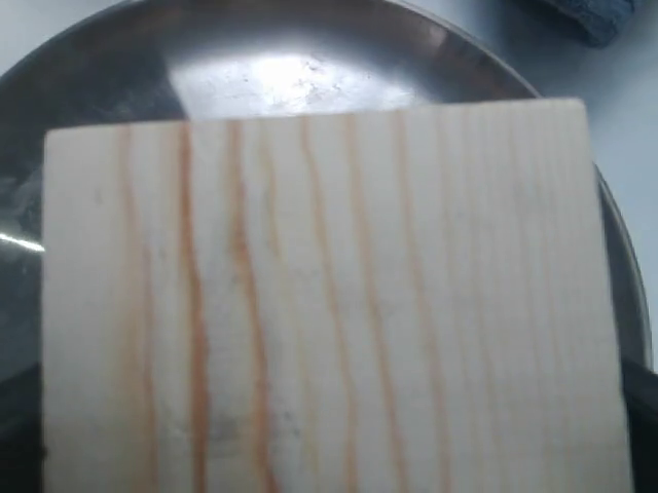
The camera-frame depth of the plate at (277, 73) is 20.7 cm.
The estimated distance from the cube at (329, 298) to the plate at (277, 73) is 16.5 cm.
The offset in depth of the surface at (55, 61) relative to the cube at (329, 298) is 13.2 cm.
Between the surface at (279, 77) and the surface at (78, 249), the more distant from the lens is the surface at (279, 77).
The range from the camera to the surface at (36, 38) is 21.0 cm.
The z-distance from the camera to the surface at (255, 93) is 20.6 cm.
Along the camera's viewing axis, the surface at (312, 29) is 20.6 cm out.
